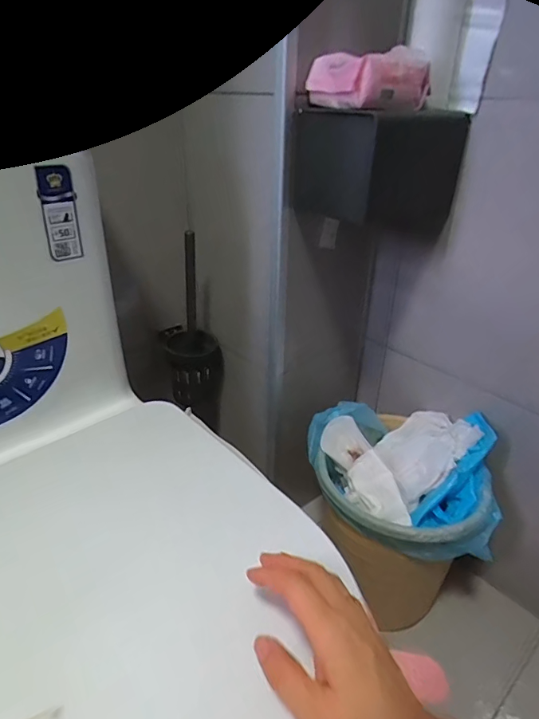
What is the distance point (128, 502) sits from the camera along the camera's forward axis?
0.592 metres

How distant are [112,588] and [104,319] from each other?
1.092 ft

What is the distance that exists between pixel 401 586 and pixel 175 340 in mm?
573

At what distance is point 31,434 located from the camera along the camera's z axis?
1.861 feet

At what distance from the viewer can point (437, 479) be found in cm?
70.8

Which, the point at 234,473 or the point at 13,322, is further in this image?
the point at 234,473

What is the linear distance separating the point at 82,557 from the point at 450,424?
1.979 feet

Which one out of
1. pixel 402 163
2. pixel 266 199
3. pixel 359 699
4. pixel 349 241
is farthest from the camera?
pixel 349 241

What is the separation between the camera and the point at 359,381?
0.923 metres

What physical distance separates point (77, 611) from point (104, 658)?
6.0 cm

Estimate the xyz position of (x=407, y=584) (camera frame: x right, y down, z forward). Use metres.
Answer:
(0.234, 0.381, 0.771)

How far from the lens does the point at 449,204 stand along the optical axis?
2.265 feet

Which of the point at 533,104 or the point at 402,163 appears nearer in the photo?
the point at 533,104

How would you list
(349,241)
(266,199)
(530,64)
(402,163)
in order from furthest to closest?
(349,241), (402,163), (266,199), (530,64)

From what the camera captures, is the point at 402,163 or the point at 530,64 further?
the point at 402,163

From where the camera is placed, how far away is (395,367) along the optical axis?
2.857ft

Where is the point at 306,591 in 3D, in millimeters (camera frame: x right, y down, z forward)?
(23, 145, 285)

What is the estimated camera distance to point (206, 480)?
61.0 centimetres

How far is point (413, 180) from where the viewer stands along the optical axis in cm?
72.3

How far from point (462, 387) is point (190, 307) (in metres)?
0.489

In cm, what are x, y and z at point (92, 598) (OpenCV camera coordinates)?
(-20.8, 28.2, 53.8)

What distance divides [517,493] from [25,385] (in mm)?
793

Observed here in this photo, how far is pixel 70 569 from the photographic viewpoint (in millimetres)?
541
